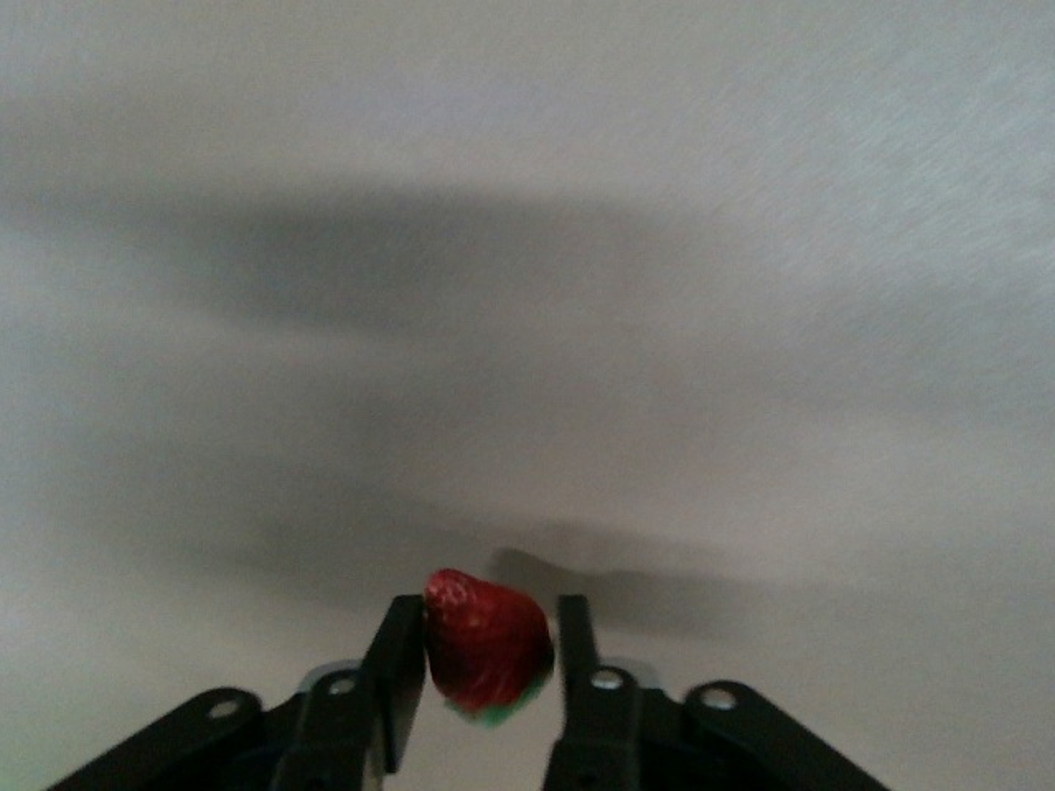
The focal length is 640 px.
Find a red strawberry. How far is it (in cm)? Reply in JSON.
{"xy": [488, 643], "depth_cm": 14.4}
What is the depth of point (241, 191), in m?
0.165
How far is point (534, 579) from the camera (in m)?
0.174
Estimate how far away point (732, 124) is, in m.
0.134
